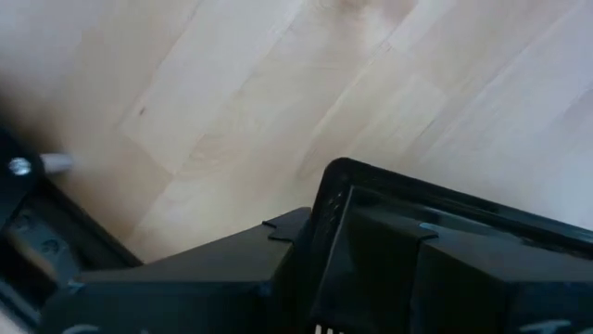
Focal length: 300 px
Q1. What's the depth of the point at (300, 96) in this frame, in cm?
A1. ~16.5 centimetres

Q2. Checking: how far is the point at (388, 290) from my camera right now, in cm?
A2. ~6.6 centimetres

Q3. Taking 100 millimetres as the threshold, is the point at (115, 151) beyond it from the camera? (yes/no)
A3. yes

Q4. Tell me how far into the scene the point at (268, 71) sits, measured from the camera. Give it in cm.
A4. ~16.5 centimetres

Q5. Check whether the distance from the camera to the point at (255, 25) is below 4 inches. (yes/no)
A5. no

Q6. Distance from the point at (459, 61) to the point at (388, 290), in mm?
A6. ~136 millimetres

